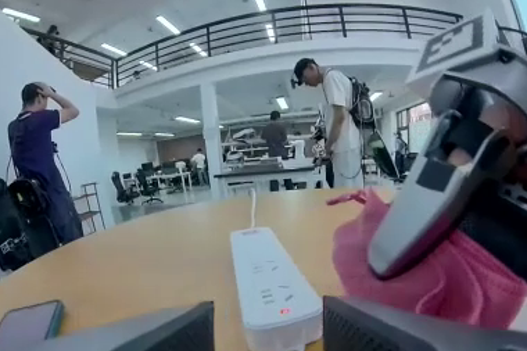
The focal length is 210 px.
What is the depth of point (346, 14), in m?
2.648
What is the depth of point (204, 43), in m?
3.189
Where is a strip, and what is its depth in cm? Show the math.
Location: (272, 285)
Edges: (236, 282), (300, 272)
Size in pixels = sqrt((300 - 236)**2 + (282 - 272)**2) = 65 px
Physical size ~ 5.1 cm
Distance from the camera = focal length * physical size / size in pixels = 210 * 5.1 / 65 = 16.5 cm
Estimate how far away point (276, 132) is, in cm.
297.4
